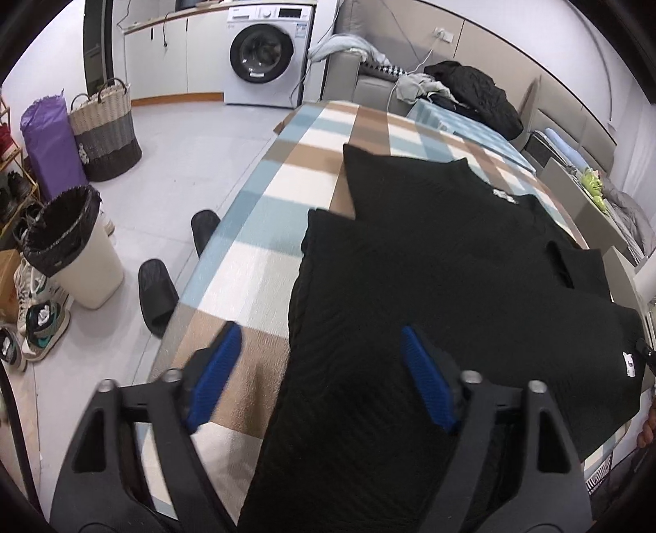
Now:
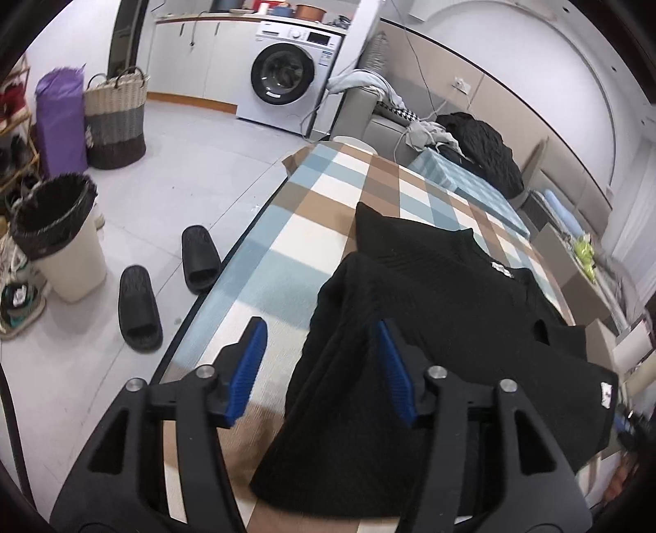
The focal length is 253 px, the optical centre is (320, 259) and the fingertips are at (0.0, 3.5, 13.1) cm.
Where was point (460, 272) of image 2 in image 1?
[458, 197]
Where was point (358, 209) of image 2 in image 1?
[345, 150]
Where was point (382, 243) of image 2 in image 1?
[372, 176]
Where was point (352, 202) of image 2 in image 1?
[339, 147]
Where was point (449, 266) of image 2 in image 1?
[445, 192]
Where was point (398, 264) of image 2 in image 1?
[390, 192]
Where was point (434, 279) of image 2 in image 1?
[430, 204]
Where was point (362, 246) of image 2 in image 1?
[351, 181]
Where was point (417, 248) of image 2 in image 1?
[408, 177]
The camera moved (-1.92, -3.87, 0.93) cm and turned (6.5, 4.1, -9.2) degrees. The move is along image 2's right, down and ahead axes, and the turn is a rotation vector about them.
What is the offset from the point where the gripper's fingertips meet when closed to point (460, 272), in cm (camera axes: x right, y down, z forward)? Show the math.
Same point in image 1: (458, 197)
Lens distortion: too large to triangulate
Depth ≈ 30.6 cm
Right of the camera ≈ 19.0 cm
Down from the camera ≈ 1.8 cm
Offset = (right, down, depth) - fingertips = (19.0, 1.8, 30.6) - (0.0, 3.5, 13.1) = (19.0, -1.7, 17.5) cm
Is that point where the fingertips would close? no
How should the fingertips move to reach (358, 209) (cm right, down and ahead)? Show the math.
Same point in image 1: (345, 150)
Lens distortion: too large to triangulate
Depth ≈ 30.8 cm
Right of the camera ≈ 4.7 cm
Down from the camera ≈ -6.3 cm
Offset = (right, down, depth) - fingertips = (4.7, -6.3, 30.8) - (0.0, 3.5, 13.1) = (4.7, -9.8, 17.7) cm
Is that point where the fingertips would close? no
